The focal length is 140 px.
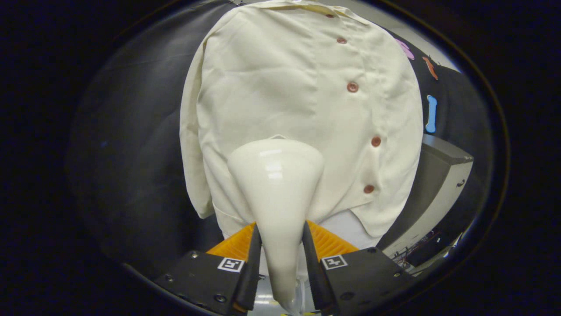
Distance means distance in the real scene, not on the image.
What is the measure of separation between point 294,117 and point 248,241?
0.14m

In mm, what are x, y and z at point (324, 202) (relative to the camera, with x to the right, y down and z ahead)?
(47, 56, 159)

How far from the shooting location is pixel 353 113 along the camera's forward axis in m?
0.14

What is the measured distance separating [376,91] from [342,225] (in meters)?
0.22

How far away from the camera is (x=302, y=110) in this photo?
137 mm

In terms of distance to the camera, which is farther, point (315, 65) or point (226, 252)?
point (315, 65)

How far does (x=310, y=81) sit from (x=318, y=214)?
0.17 m

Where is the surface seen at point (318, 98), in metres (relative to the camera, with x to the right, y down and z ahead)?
(0.036, -0.076, 0.132)

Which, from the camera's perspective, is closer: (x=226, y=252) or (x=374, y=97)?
(x=226, y=252)

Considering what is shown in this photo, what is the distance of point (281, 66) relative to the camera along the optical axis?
0.12 meters

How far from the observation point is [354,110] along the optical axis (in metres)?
0.13

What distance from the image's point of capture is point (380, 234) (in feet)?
0.57

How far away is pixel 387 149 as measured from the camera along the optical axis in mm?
151

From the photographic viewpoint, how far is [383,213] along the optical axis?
0.566 feet

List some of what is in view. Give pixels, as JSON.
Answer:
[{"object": "dark booth wall", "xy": [131, 153]}]

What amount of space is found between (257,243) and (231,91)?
0.571ft

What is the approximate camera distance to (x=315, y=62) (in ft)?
0.38

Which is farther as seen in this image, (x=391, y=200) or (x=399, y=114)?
(x=391, y=200)
